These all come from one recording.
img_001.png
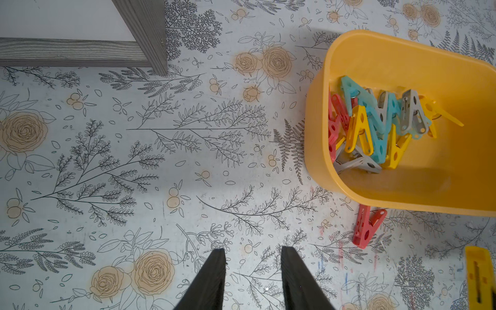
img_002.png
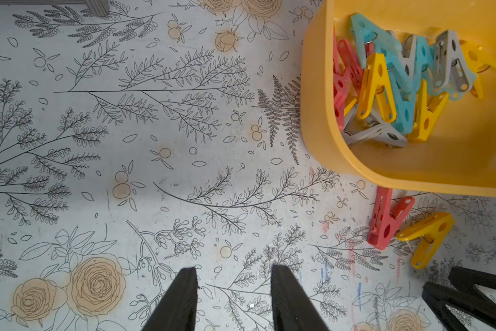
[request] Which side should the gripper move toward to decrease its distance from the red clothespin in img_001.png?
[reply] right
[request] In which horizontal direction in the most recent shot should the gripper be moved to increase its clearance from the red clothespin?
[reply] left
